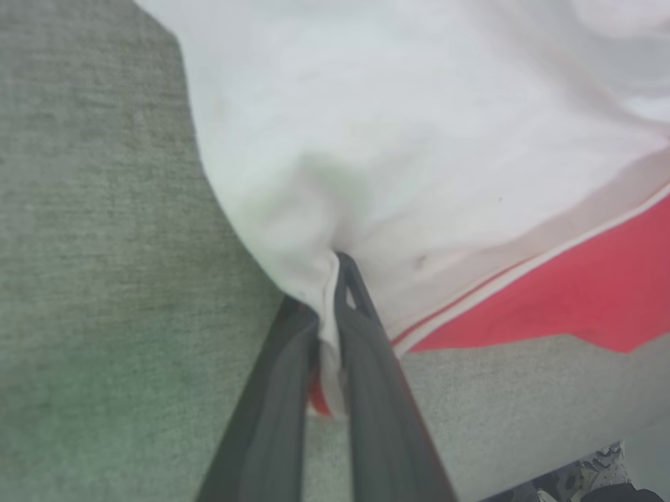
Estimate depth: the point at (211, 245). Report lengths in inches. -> 3.2 in
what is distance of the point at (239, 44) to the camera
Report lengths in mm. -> 71 mm
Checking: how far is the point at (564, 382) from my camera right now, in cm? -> 15.1 cm
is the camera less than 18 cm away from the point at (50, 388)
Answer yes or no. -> Yes
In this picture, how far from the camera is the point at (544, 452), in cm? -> 16.2 cm
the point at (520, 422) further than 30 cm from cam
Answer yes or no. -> No
